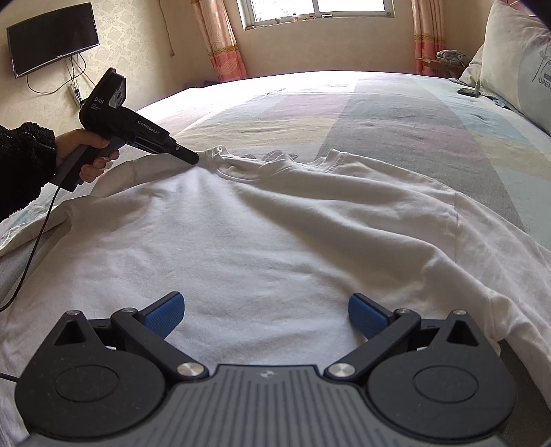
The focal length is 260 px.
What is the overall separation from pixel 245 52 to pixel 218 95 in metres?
1.712

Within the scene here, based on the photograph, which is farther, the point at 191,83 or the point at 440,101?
the point at 191,83

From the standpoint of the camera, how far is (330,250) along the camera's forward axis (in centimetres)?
17.9

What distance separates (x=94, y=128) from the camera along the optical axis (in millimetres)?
262

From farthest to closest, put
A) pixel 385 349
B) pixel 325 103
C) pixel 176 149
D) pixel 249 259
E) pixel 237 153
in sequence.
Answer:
pixel 325 103 → pixel 237 153 → pixel 176 149 → pixel 249 259 → pixel 385 349

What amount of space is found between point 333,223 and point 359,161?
11.7 cm

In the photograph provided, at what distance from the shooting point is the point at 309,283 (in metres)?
0.161

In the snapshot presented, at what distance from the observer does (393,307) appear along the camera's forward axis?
13.3cm

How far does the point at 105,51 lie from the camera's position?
1.335 meters

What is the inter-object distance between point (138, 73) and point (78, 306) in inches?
92.45

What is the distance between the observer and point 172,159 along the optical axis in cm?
34.1

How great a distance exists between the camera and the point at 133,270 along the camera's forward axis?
20.4 cm

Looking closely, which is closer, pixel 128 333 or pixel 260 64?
pixel 128 333

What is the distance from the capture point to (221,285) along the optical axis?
17.5 centimetres

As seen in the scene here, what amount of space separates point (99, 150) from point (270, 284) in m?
0.303

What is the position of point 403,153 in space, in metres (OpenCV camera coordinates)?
(0.166, -0.101, 0.271)

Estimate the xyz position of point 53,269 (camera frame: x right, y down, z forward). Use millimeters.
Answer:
(-261, 41, 229)

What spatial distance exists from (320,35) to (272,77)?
1244 mm

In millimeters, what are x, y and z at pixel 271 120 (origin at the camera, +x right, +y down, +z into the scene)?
(7, -220, 451)

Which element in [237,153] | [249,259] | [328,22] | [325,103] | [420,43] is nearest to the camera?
[249,259]

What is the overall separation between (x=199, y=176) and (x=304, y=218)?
177 mm

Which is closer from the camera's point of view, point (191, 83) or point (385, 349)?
point (385, 349)

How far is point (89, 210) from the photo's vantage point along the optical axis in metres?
0.281
